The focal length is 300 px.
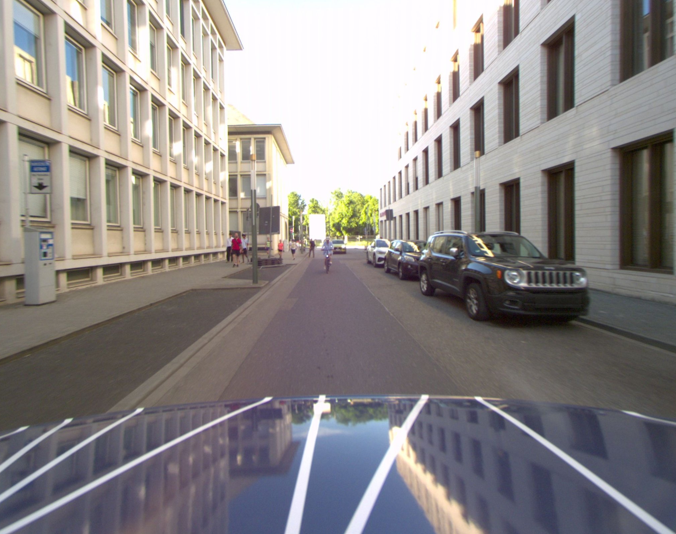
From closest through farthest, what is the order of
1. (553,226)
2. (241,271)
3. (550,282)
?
(550,282), (553,226), (241,271)

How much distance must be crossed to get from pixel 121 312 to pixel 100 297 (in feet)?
6.92

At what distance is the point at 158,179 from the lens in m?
11.6

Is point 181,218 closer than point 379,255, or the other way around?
point 181,218

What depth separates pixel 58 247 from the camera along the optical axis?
7.31 meters

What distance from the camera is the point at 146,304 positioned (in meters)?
7.44

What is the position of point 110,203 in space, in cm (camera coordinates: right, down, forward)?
(-765, -213, 969)

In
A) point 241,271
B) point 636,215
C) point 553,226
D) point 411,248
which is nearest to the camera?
point 636,215

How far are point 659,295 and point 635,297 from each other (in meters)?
0.43

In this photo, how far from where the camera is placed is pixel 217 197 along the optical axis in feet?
59.7

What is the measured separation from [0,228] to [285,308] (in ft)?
20.6

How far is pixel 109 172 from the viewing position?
30.7 ft

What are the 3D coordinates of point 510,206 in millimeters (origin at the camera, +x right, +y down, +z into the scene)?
(6878, -2428, 12372)

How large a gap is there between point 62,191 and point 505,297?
10187 millimetres

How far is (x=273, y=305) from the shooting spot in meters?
8.06

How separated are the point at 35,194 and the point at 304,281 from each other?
337 inches

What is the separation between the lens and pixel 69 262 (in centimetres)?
765

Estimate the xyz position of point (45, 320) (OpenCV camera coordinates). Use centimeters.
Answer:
(-575, 105, 576)

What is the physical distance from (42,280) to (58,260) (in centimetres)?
143

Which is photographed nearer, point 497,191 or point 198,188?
point 497,191

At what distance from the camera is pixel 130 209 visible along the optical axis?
32.7 feet

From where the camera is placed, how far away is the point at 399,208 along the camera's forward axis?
29078 mm

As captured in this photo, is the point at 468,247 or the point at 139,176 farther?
the point at 139,176
